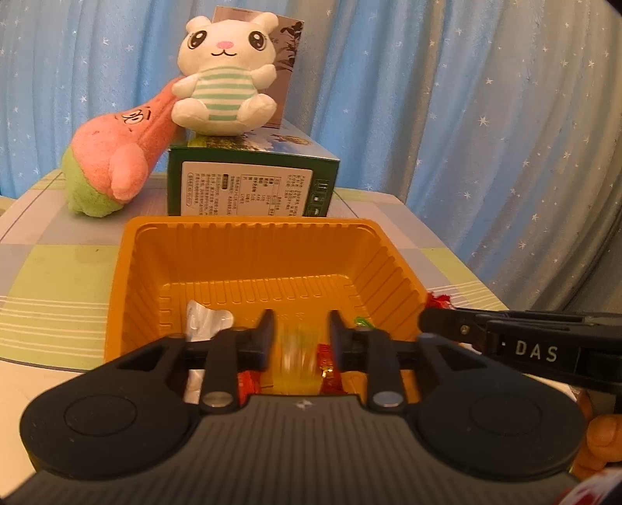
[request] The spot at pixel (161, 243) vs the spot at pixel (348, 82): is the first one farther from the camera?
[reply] No
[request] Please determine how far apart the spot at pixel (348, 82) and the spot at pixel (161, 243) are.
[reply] 56.8 cm
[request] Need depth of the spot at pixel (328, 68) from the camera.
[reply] 53.0 cm
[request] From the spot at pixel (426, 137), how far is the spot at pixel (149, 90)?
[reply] 68.8 cm
